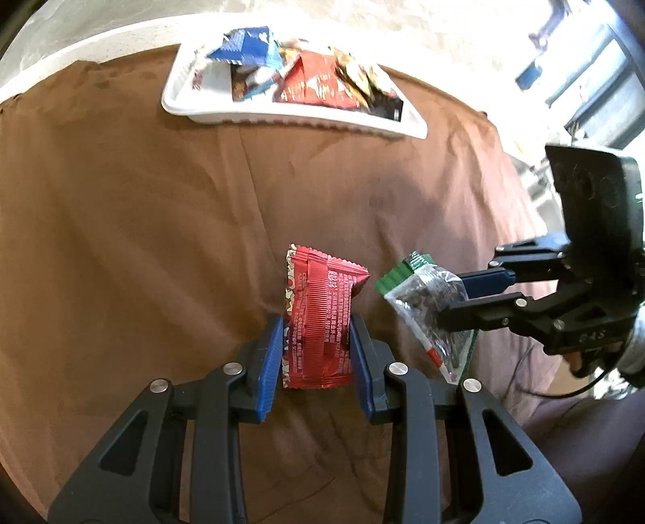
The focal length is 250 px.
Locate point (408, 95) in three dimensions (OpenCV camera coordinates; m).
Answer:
(0.153, -0.285, 0.331)

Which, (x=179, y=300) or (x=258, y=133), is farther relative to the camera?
(x=258, y=133)

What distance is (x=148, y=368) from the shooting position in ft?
0.34

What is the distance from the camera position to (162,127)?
16.2 cm

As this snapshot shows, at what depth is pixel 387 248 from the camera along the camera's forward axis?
0.19 metres

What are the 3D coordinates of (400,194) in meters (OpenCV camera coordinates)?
(0.080, -0.066, 0.224)

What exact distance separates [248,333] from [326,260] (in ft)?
0.20

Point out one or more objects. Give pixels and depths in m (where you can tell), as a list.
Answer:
- red crinkled foil snack packet [320,318]: 0.110 m
- white plastic tray [294,119]: 0.202 m
- brown cloth [120,241]: 0.122 m
- green header [399,274]

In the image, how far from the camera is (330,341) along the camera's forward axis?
0.11 m

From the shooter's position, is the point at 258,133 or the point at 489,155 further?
the point at 489,155

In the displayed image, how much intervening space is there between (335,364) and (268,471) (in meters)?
0.08

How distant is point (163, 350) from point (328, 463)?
11.8 centimetres

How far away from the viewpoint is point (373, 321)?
0.534ft

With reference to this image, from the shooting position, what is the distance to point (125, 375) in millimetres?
98

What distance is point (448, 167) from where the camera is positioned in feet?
0.94

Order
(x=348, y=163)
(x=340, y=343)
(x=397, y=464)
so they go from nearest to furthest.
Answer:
1. (x=397, y=464)
2. (x=340, y=343)
3. (x=348, y=163)

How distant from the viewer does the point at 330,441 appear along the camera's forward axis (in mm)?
122

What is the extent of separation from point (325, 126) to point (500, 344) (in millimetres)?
297
